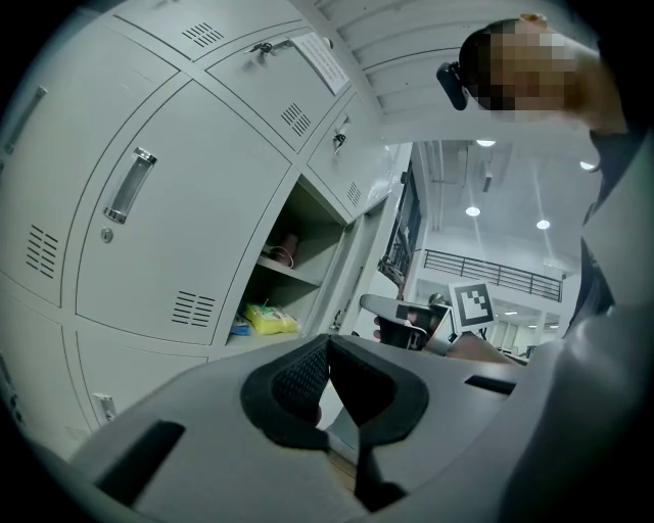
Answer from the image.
Question: What's the camera depth reading for the spot at (x=327, y=204)? Round it.
Answer: ~43 centimeters

Question: Where along the depth axis is the locker at (x=290, y=286), counting from the camera? Round it.
Answer: ~62 centimeters

